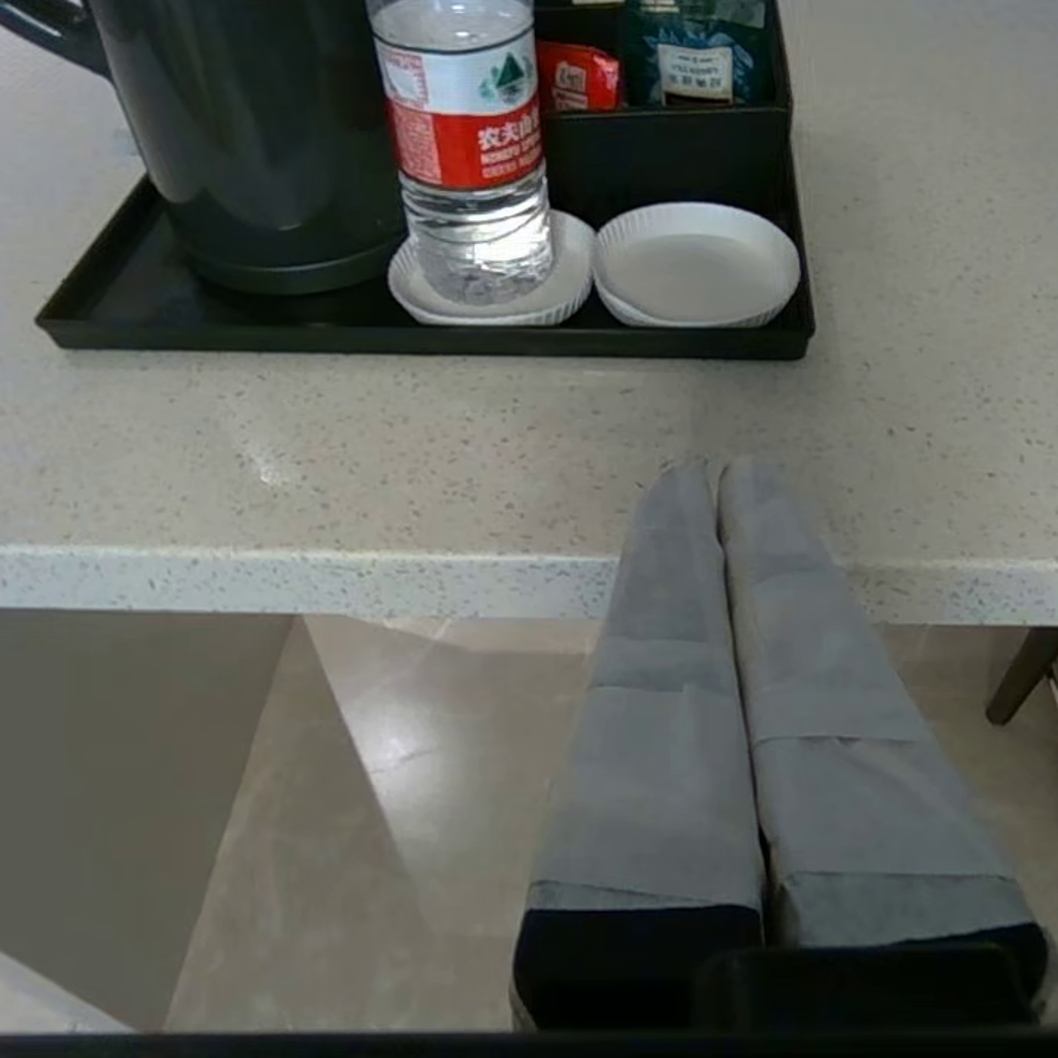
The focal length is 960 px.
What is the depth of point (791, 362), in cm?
43.0
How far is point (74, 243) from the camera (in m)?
0.50
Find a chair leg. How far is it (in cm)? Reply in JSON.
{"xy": [1004, 707], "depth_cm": 117.6}
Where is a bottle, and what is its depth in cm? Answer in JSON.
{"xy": [456, 46], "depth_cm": 35.7}
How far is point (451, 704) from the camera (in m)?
1.28
